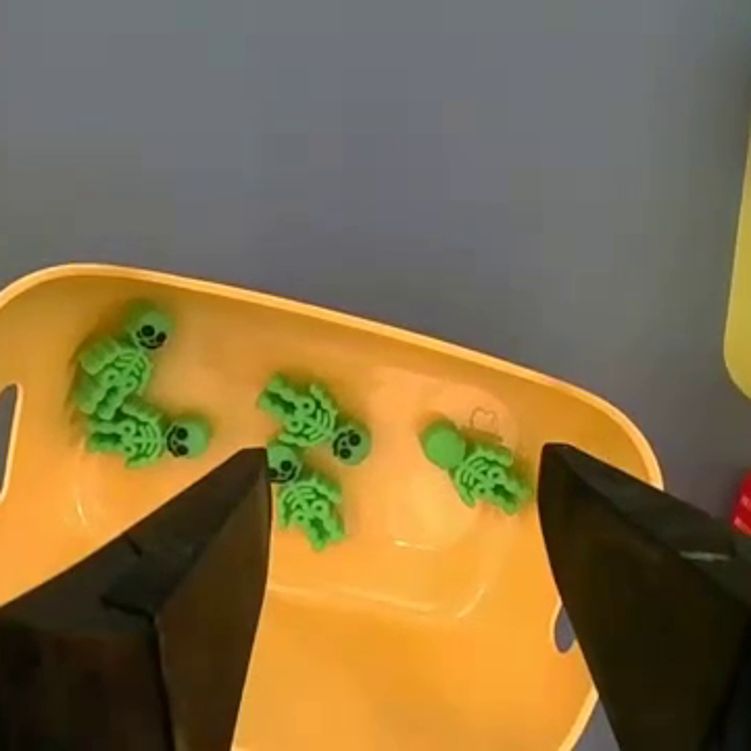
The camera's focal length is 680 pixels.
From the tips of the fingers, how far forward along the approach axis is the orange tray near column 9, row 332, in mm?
45 mm ahead.
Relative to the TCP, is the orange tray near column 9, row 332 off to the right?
no
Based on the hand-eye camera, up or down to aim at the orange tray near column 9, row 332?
Looks like up.
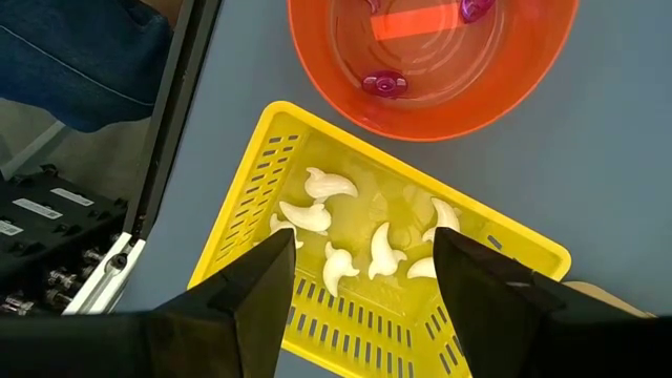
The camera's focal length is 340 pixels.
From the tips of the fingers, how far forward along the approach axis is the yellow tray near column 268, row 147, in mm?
60 mm ahead.
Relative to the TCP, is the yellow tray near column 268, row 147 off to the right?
no
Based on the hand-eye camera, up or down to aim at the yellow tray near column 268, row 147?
Looks like up.
